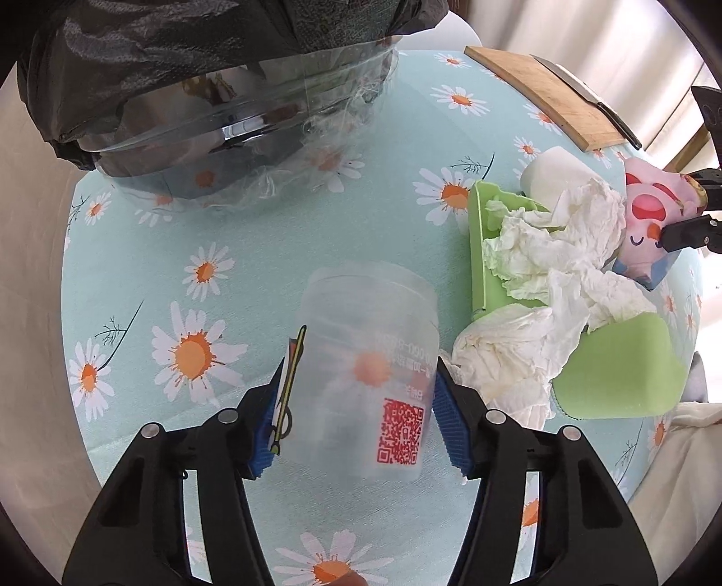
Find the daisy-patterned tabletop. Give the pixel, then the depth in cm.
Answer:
(253,235), 16.5 cm

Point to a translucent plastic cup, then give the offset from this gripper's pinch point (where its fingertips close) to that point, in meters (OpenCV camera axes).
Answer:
(370, 360), offset (0.003, -0.015, -0.049)

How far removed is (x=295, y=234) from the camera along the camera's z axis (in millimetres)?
166

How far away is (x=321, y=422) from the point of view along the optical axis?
0.07m

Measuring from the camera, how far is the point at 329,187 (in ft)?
0.59

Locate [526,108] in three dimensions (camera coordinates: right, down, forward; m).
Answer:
(0.216, -0.239, 0.252)

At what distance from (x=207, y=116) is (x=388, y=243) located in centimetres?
12.3

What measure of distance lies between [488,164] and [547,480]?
0.747 ft

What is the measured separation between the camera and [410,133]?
20.6 cm

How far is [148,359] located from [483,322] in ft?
0.64

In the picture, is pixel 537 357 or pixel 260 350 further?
pixel 260 350

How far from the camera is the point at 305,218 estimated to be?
0.17m

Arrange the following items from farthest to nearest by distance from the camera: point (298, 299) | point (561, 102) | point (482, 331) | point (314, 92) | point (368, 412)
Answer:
1. point (561, 102)
2. point (298, 299)
3. point (482, 331)
4. point (314, 92)
5. point (368, 412)

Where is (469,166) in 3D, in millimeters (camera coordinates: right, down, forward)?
(89, -104, 198)

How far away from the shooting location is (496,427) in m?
0.07

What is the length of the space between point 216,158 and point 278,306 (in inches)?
3.44

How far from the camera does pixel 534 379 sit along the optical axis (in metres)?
0.11

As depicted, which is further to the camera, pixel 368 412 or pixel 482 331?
pixel 482 331

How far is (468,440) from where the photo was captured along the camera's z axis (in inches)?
2.72
